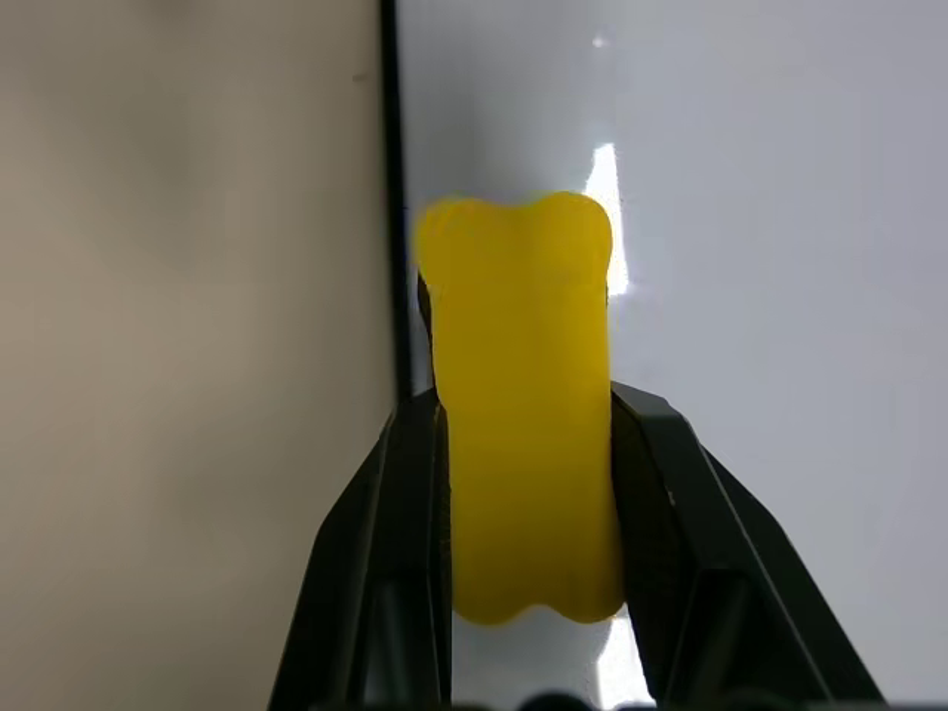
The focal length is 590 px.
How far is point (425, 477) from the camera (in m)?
0.071
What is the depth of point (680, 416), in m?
0.080
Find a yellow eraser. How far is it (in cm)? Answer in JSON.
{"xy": [514, 274], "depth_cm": 9.0}
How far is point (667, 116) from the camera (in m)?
0.131
